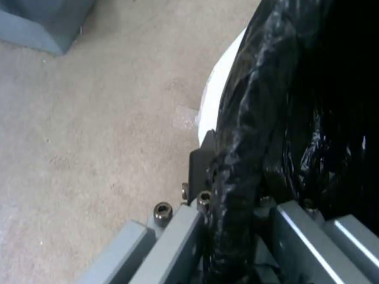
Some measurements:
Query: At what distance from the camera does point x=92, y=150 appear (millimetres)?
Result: 505 millimetres
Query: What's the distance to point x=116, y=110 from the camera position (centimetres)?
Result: 53.2 centimetres
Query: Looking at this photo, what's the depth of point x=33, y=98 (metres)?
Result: 0.588 metres
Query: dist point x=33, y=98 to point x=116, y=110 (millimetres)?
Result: 258 millimetres
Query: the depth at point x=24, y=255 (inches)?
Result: 17.5 inches
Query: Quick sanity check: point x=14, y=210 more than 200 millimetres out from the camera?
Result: yes
